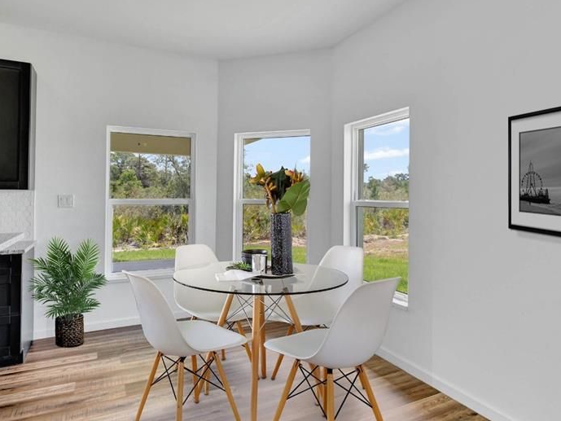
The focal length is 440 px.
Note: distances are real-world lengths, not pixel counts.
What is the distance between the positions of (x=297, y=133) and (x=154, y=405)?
272 centimetres

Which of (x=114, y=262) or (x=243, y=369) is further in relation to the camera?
(x=114, y=262)

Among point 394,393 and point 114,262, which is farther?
point 114,262

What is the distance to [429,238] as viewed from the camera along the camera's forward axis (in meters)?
2.95

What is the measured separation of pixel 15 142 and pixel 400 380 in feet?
11.3

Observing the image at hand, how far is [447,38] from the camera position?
9.01ft

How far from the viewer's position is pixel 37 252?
12.8ft

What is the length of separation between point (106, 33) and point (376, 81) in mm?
2407

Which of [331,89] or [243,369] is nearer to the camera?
[243,369]

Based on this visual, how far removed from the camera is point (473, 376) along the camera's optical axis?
2.59 meters

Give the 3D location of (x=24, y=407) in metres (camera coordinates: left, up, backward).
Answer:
(1.51, -1.16, -2.67)

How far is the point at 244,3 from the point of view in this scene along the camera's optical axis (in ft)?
10.6

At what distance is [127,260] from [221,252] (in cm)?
91

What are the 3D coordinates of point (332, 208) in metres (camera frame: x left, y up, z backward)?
(-0.49, 0.02, -4.10)

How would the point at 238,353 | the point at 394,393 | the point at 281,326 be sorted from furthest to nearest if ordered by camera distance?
the point at 281,326 → the point at 238,353 → the point at 394,393

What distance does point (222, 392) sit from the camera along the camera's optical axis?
285 cm

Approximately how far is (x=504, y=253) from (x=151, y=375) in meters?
2.02

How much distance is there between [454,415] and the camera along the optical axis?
251cm

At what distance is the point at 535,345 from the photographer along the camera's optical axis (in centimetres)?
220

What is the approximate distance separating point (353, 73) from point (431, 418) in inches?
107

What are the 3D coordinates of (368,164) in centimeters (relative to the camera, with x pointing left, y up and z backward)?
(-77, 41, -380)

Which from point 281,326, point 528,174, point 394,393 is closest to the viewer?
point 528,174

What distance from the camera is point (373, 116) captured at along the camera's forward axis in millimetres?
3534
